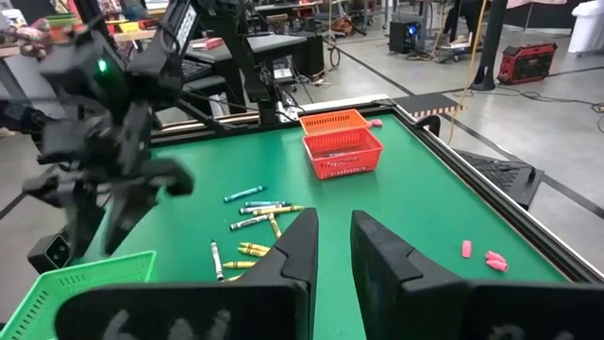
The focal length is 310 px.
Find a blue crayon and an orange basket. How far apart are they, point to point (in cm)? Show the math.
Blue crayon: at (260, 188), depth ≈ 62.7 cm
Orange basket: at (349, 144), depth ≈ 73.3 cm
Gap across the image ≈ 21.8 cm
Depth gap = 73.3 - 62.7 = 10.6 cm
Straight-line distance = √(gap across the image² + depth gap²) = √(21.8² + 10.6²) = 24.2 cm
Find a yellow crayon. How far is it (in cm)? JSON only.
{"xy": [286, 209], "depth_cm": 56.3}
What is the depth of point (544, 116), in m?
2.699
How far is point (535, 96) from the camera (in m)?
3.102
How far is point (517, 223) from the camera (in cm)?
46.9
